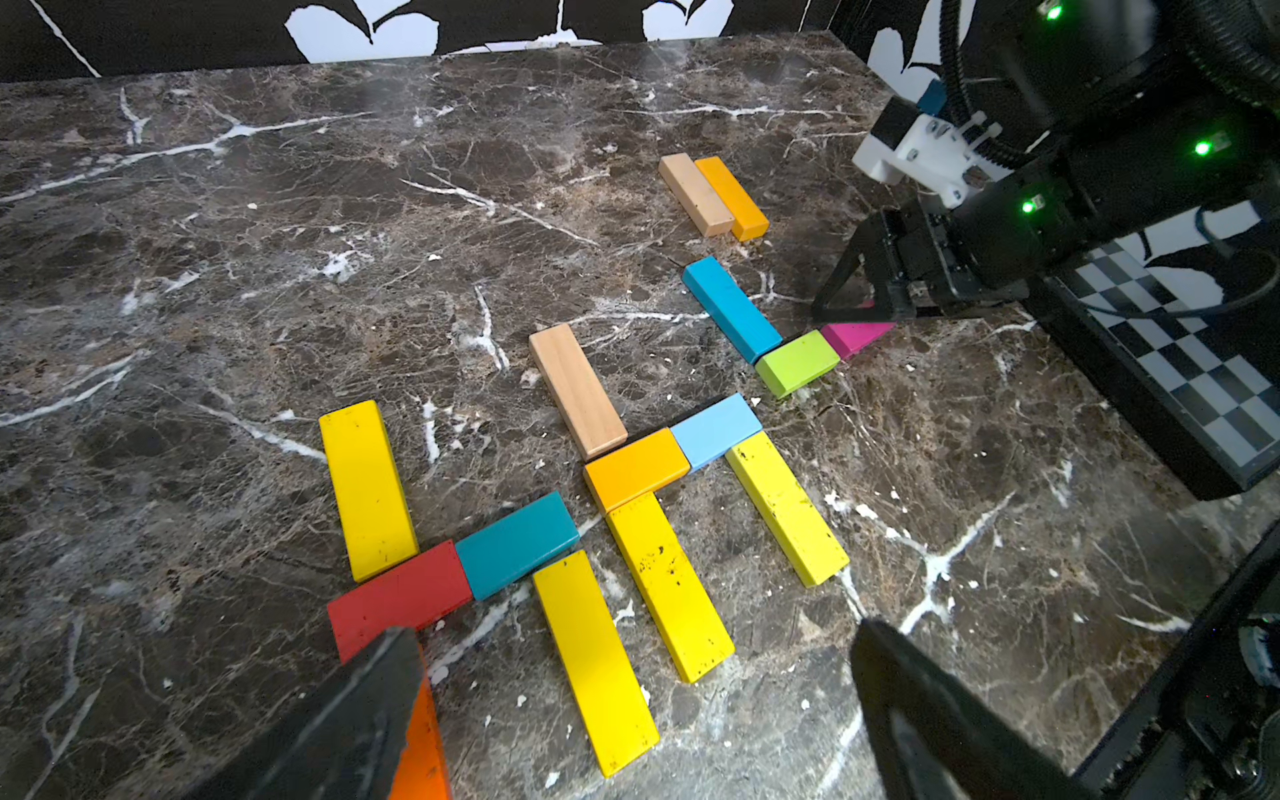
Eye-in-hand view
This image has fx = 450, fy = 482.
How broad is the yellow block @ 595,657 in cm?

Close to 3.0 centimeters.

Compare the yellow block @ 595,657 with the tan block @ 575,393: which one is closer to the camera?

The yellow block is the nearer one.

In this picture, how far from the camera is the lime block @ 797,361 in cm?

The camera is 33.3 centimeters from the lime block @ 797,361.

